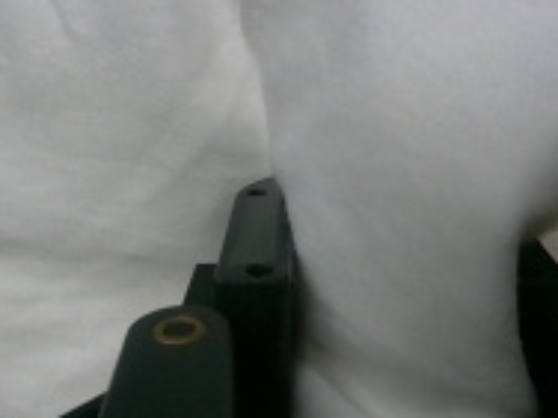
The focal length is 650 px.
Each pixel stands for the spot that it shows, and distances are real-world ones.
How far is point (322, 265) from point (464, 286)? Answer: Around 1.9 cm, point to point.
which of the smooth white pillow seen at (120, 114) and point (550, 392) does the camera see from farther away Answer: Probably the smooth white pillow seen at (120, 114).
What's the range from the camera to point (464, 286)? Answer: The depth is 7.3 cm.
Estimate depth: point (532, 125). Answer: Depth: 6.7 cm.
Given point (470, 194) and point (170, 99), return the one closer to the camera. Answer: Closer: point (470, 194)
